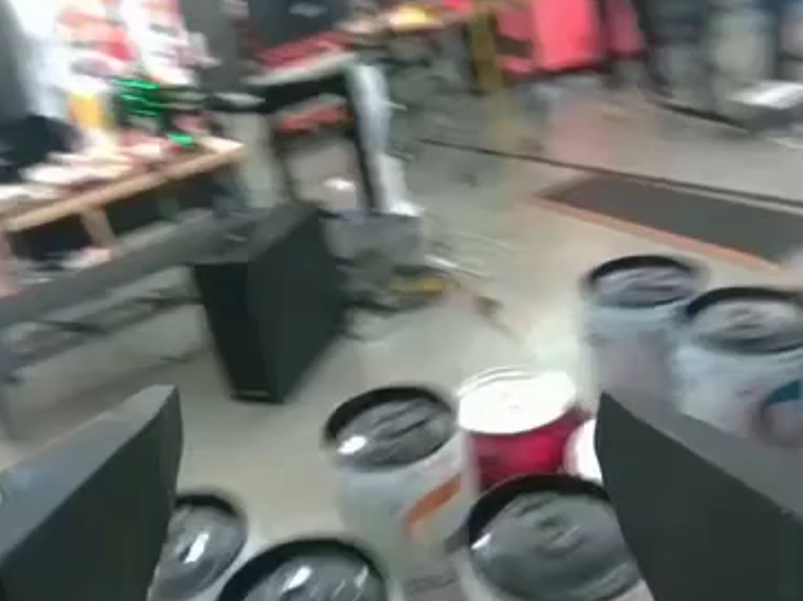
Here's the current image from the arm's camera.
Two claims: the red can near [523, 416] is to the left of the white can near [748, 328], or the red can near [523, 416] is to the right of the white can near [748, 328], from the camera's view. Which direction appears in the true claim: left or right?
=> Left.
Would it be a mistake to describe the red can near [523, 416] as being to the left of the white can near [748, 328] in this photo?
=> No.
